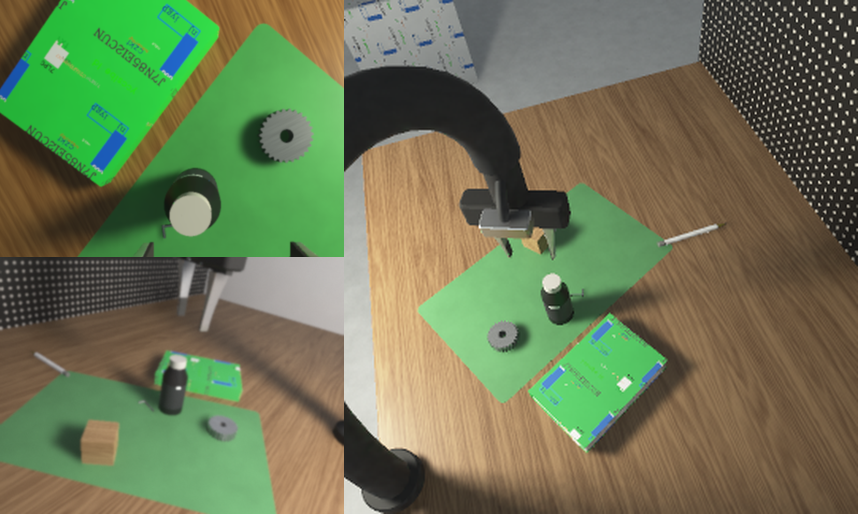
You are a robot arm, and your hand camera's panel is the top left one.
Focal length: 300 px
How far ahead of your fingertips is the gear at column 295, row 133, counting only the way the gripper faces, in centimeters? 16.3 cm.
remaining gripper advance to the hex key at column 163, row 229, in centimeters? 18.0 cm.
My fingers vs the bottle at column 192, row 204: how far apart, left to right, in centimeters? 1.6 cm to the left.
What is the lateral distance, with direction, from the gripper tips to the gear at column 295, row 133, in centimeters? 8.5 cm to the right.
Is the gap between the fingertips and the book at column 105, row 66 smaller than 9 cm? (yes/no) No.
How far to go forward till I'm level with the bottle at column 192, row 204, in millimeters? 73 mm.
